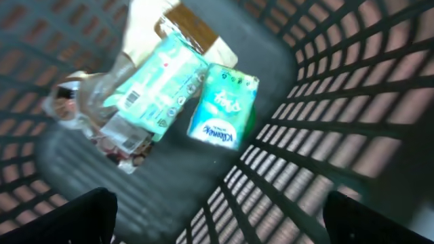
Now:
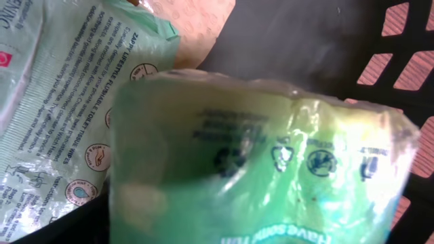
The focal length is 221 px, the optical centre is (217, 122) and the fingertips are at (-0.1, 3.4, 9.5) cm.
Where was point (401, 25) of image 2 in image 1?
[302, 76]
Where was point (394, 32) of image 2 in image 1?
[300, 79]
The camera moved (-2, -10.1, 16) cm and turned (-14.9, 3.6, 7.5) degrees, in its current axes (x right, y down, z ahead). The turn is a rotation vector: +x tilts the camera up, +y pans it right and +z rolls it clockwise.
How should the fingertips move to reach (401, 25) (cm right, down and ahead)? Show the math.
In image 1: (302, 76)
Lens distortion: small
With the camera's turn undone = (302, 76) rotated by (14.9, -3.6, -7.5) degrees = (283, 2)
Parallax in x = 283 - 401 = -118 px
Pixels from centre = 283 - 217 = 66 px
Depth = (focal length · move right - pixels from centre · move ahead) / parallax = (221 · (-2) - 66 · 16) / (-118) = (-442 - 1056) / (-118) = -1498 / (-118) = 12.7 cm
Right of the camera ≈ 10.7 cm
Down from the camera ≈ -5.7 cm
From the fingertips = (right, down, depth) - fingertips = (10.7, -5.7, 12.7) - (-0.1, 3.4, 9.5) = (10.8, -9.1, 3.2) cm
Between the fingers? no
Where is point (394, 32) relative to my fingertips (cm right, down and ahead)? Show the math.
In image 1: (300, 79)
Lens distortion: small
With the camera's turn undone = (300, 79) rotated by (14.9, -3.6, -7.5) degrees = (281, 6)
Parallax in x = 281 - 394 = -113 px
Pixels from centre = 281 - 217 = 64 px
Depth = (focal length · move right - pixels from centre · move ahead) / parallax = (221 · (-2) - 64 · 16) / (-113) = (-442 - 1024) / (-113) = -1466 / (-113) = 13.0 cm
Right of the camera ≈ 10.6 cm
Down from the camera ≈ -5.3 cm
From the fingertips = (right, down, depth) - fingertips = (10.6, -5.3, 13.0) - (-0.1, 3.4, 9.5) = (10.7, -8.7, 3.5) cm
Between the fingers? no
